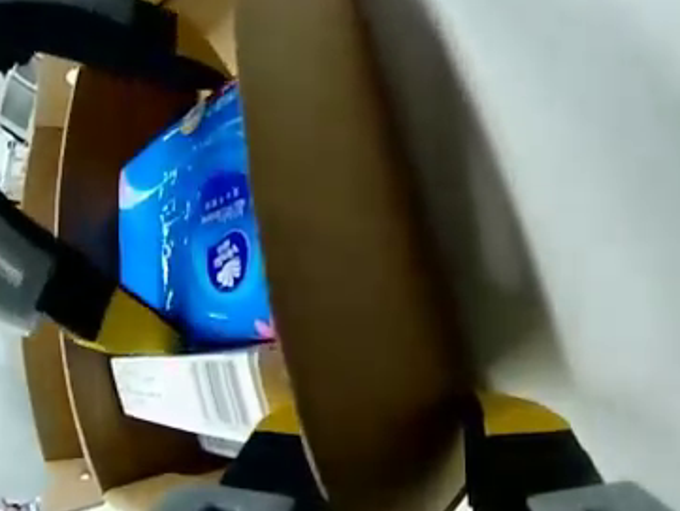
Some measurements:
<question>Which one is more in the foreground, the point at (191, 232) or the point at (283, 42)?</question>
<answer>the point at (283, 42)</answer>
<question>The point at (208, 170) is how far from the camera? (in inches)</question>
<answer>5.2in</answer>
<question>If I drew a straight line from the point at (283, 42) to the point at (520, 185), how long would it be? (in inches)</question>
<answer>3.6in</answer>
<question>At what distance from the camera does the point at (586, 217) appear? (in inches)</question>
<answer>4.4in</answer>
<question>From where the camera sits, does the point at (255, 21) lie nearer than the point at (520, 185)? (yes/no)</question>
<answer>yes</answer>
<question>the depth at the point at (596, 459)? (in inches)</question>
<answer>4.1in</answer>
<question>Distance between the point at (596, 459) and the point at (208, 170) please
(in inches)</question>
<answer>6.7in</answer>
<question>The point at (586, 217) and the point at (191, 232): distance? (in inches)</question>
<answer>5.3in</answer>
